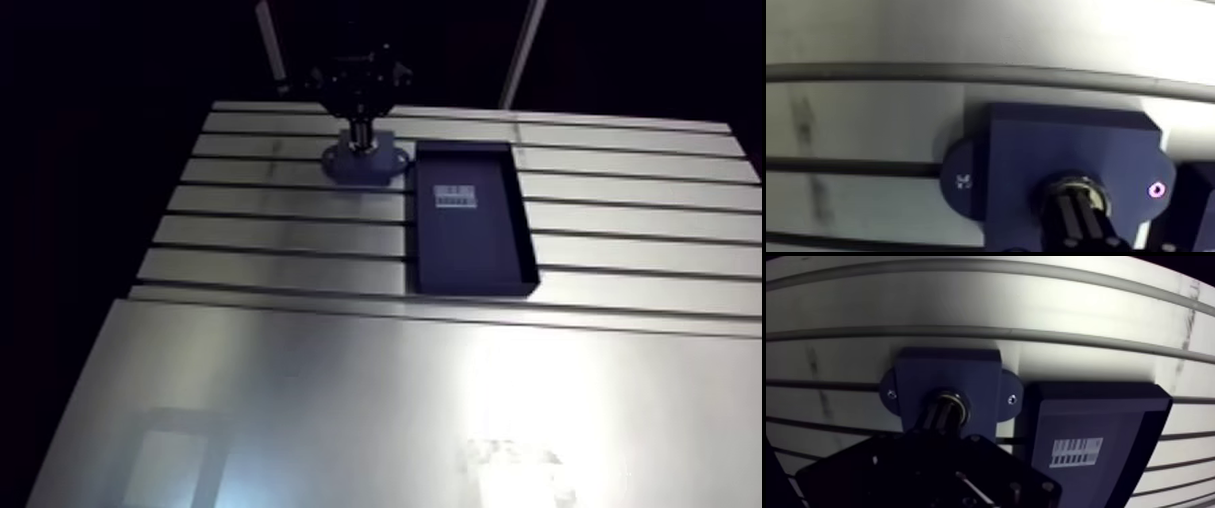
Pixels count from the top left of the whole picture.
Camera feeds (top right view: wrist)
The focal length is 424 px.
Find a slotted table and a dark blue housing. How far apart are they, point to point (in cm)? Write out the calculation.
Slotted table: pixel (863, 30), depth ≈ 17.4 cm
Dark blue housing: pixel (1012, 160), depth ≈ 17.8 cm
Difference across the image ≈ 8.8 cm
Depth difference = 17.8 - 17.4 = 0.4 cm
Straight-line distance = √(difference across the image² + depth difference²) = √(8.8² + 0.4²) = 8.8 cm
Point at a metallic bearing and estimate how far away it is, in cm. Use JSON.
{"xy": [1080, 187], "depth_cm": 17.7}
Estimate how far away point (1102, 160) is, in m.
0.179
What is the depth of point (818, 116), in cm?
19.2
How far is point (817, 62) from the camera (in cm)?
17.9
